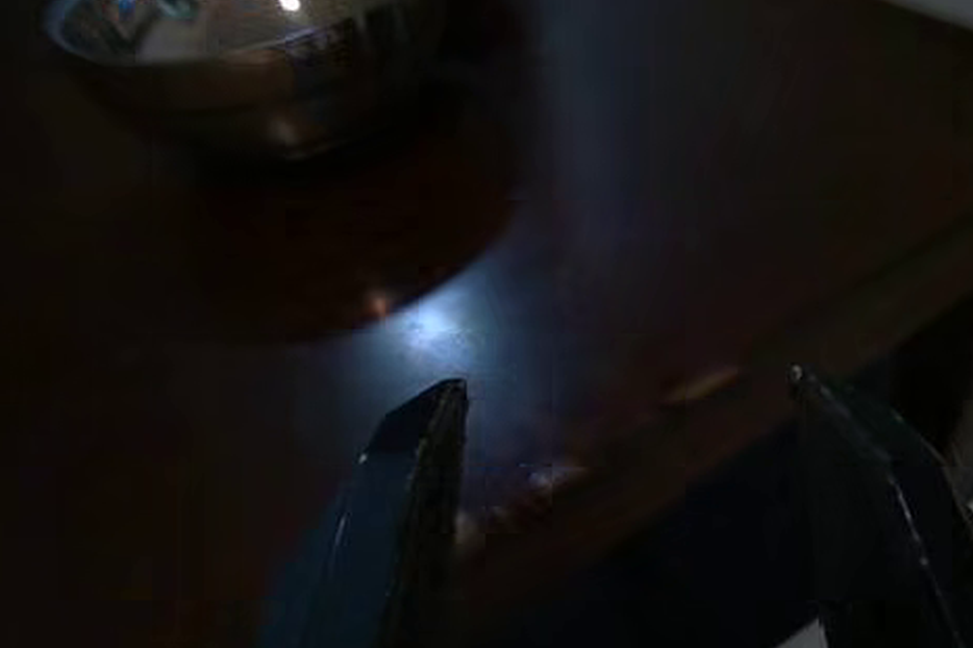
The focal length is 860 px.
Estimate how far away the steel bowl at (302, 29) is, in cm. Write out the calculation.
True size ≈ 14.7 cm
Endpoints: (82, 72), (442, 3)
Apparent size = √((442 - 82)² + (72 - 3)²) = 367 px
Depth = focal length × true size / apparent size = 860 × 14.7 / 367 = 34.4 cm
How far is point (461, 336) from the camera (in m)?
0.28
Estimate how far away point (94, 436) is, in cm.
26.6
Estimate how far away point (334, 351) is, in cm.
28.2
